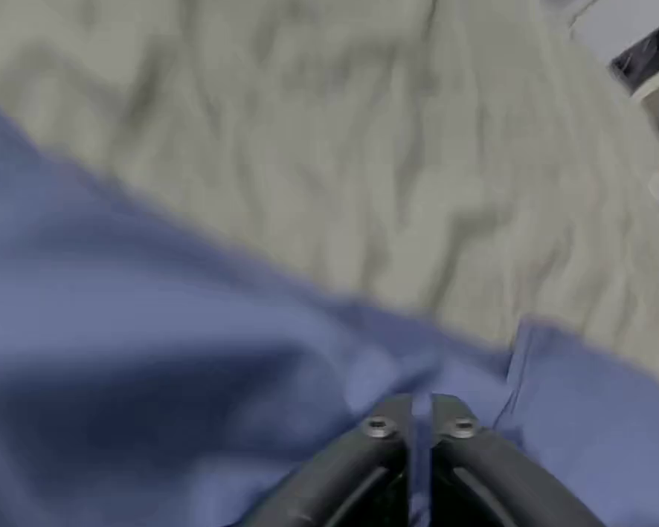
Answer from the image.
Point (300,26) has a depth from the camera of 22 cm.
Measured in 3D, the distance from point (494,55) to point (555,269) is 25 cm.
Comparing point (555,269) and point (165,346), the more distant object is point (555,269).
